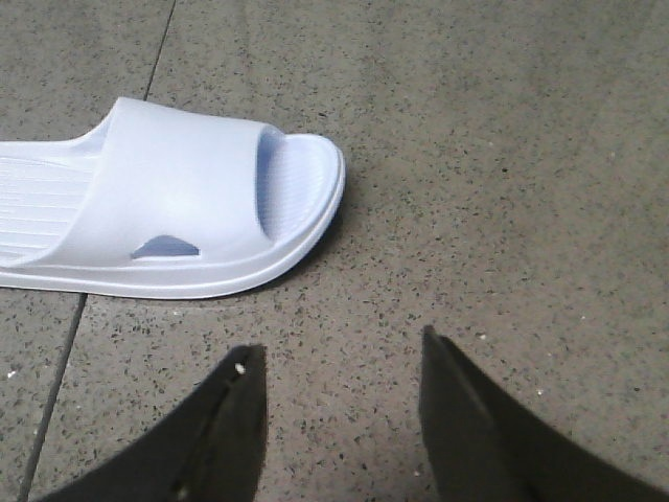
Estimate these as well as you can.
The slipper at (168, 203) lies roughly 159 mm from the fingertips.
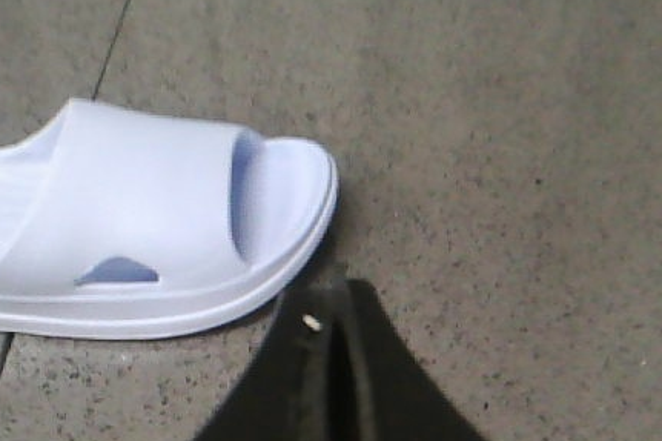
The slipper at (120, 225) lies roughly 198 mm from the fingertips.
